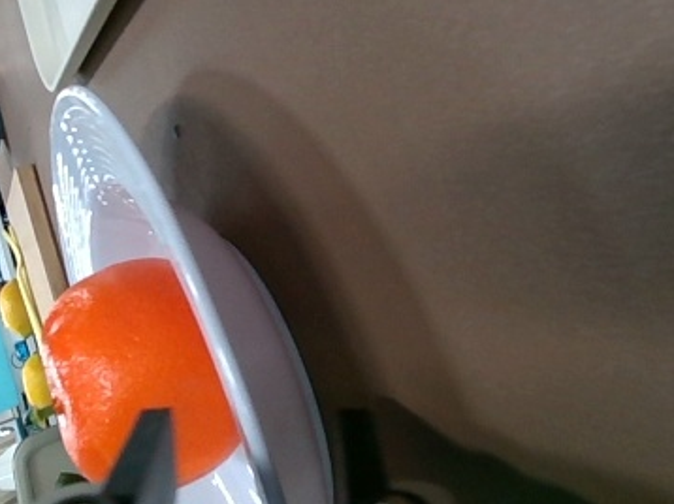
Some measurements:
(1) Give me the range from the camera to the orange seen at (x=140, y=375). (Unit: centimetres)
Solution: 19.7cm
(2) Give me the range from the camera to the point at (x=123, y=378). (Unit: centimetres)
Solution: 19.7cm
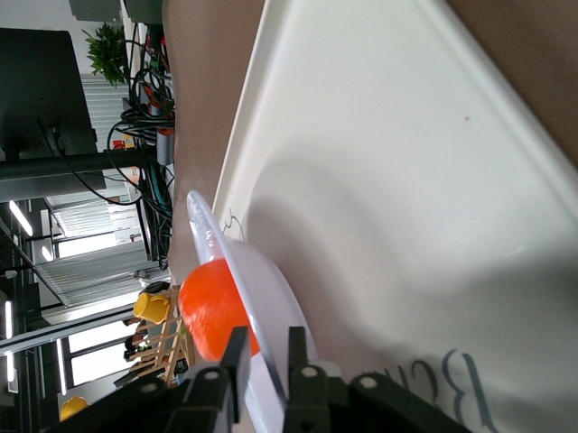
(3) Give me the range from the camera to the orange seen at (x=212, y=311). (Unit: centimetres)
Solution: 21.0cm
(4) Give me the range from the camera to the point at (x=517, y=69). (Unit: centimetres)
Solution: 9.0cm
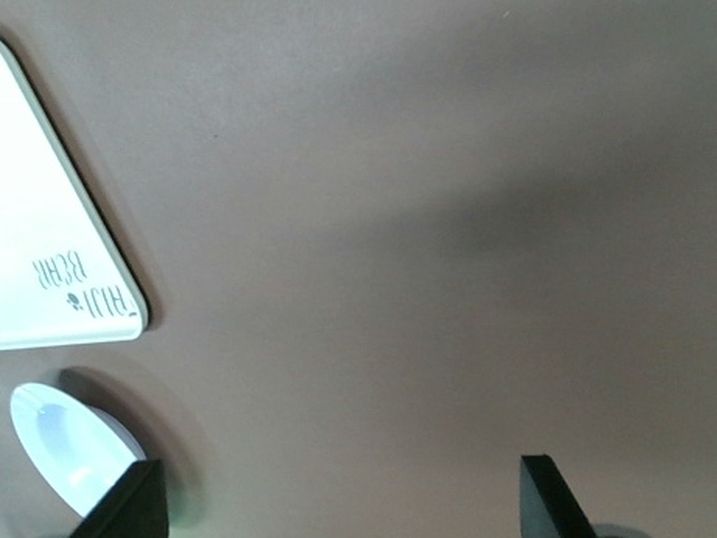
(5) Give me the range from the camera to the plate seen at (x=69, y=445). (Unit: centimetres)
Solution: 70.2cm
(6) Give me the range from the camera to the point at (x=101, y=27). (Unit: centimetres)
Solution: 38.5cm
